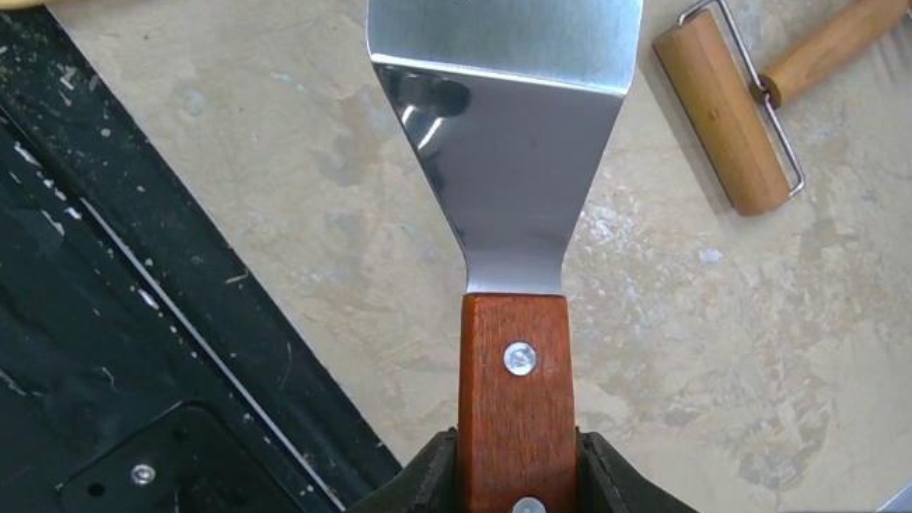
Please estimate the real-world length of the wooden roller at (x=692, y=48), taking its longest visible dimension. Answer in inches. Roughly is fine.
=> It measures roughly 4 inches.
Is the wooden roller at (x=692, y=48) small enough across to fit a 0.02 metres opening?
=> No.
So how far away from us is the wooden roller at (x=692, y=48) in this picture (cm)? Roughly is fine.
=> 29 centimetres or so.
